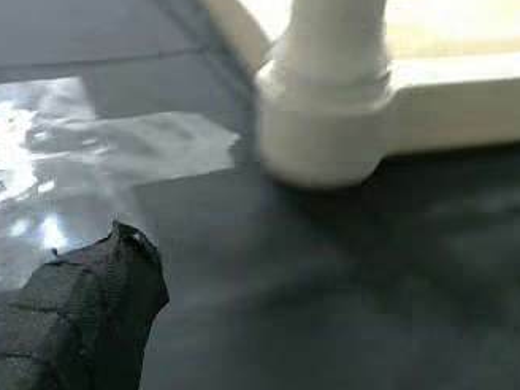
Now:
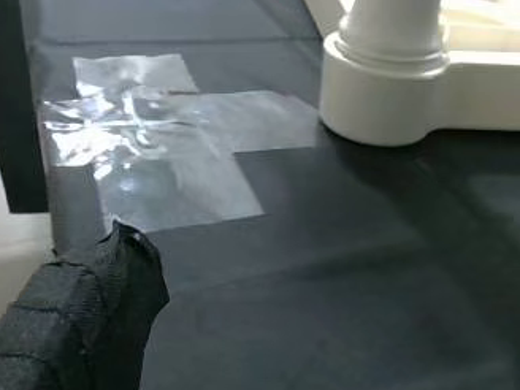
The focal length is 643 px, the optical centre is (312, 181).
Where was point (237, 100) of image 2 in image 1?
[137, 124]
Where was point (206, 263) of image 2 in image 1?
hidden
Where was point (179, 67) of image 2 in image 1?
[77, 90]
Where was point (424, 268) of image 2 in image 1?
[327, 300]
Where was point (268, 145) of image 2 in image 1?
[167, 172]
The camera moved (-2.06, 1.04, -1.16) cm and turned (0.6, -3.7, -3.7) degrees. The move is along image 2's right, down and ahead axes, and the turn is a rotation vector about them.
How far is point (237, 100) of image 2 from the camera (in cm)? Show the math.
Same point in image 1: (137, 124)
Lens distortion: small
With the camera's turn undone = (137, 124) rotated by (-0.6, 3.7, 3.7) degrees = (185, 122)
Disparity in x = 185 - 237 = -52 px
Pixels from centre = 185 - 312 = -127 px
Depth = (focal length * move right - pixels from centre * move ahead) / disparity = (643 * (-2.06) - (-127) * (-1.16)) / (-52) = (-1324.58 - 147.32) / (-52) = -1471.9 / (-52) = 28.3 cm
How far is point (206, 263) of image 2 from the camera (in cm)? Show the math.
Same point in image 1: hidden, so can't triangulate
Depth by eye ≈ 19.1 cm
